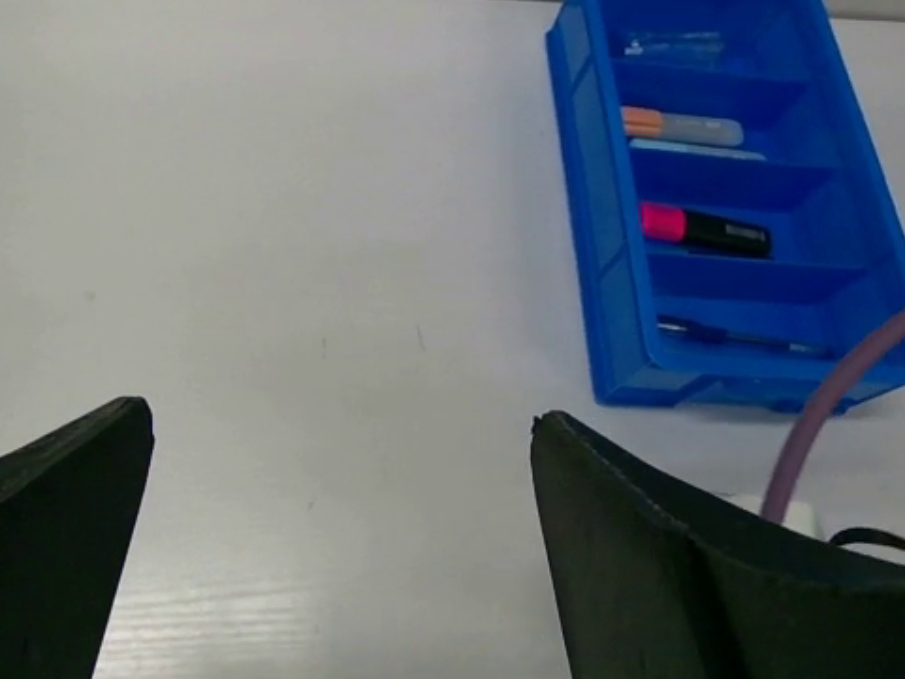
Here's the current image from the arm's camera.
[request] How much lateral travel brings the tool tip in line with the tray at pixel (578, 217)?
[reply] Right by 158 millimetres
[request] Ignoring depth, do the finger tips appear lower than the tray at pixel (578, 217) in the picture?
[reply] Yes
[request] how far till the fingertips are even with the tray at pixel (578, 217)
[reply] 330 millimetres
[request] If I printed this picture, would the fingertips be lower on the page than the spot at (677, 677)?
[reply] No
